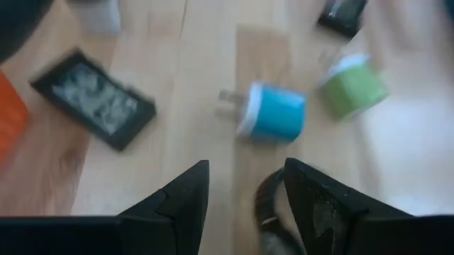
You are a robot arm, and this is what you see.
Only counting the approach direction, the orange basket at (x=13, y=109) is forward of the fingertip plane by 1.8 centimeters.
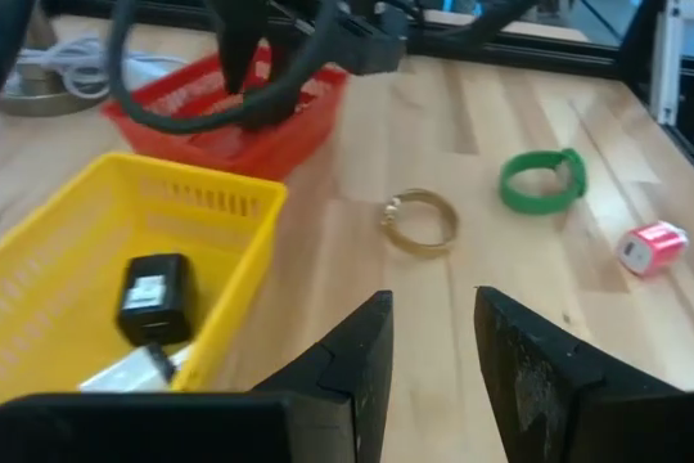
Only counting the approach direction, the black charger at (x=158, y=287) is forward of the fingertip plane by 9.2 centimeters.
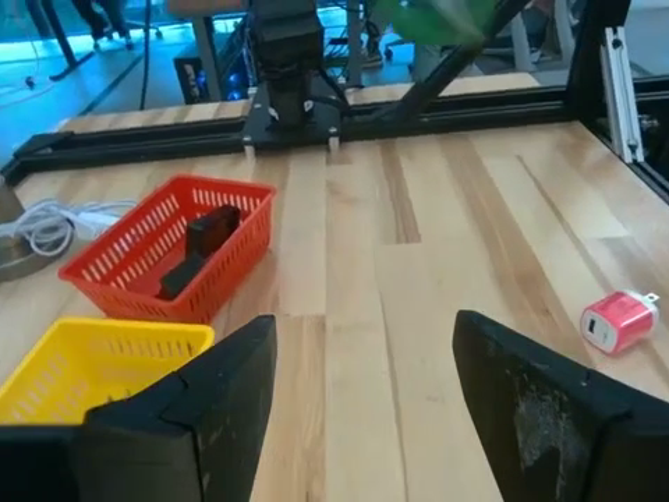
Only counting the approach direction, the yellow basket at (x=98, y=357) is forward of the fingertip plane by 16.2 centimeters.
